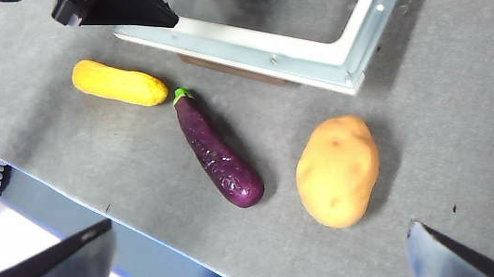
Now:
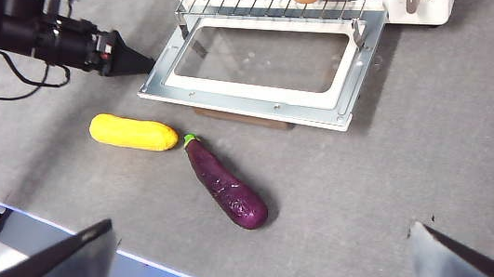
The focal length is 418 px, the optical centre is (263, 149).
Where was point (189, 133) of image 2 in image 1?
[180, 86]
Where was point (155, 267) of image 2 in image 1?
[145, 238]
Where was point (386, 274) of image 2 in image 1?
[393, 270]
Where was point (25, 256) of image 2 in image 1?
[16, 214]
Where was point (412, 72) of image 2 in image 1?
[448, 19]
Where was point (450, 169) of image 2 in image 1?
[482, 149]
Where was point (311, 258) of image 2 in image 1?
[309, 244]
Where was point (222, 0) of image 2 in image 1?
out of view
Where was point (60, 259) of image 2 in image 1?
on the gripper
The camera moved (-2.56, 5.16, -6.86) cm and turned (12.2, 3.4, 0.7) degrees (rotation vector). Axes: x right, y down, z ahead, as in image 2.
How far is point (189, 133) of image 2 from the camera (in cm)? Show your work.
Same point in image 1: (180, 86)
Lens distortion: small
Corrected for the turn = (180, 86) rotated by (-12.2, -3.4, -0.7) degrees = (154, 176)
Shift in y = 176 - 133 = 43 px
Pixels from centre = 176 - 149 = 27 px
Depth = (focal length × move down - pixels from centre × move ahead) / shift = (418 × 5.16 - 27 × (-6.86)) / 43 = (2156.88 - (-185.22)) / 43 = 2342.1 / 43 = 54.5 cm
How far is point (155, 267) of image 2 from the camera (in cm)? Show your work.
Same point in image 1: (145, 238)
Lens distortion: small
Corrected for the turn = (145, 238) rotated by (-12.2, -3.4, -0.7) degrees = (110, 342)
Shift in y = 342 - 267 = 75 px
Pixels from centre = 342 - 149 = 193 px
Depth = (focal length × move down - pixels from centre × move ahead) / shift = (418 × 5.16 - 193 × (-6.86)) / 75 = (2156.88 - (-1323.98)) / 75 = 3480.86 / 75 = 46.4 cm
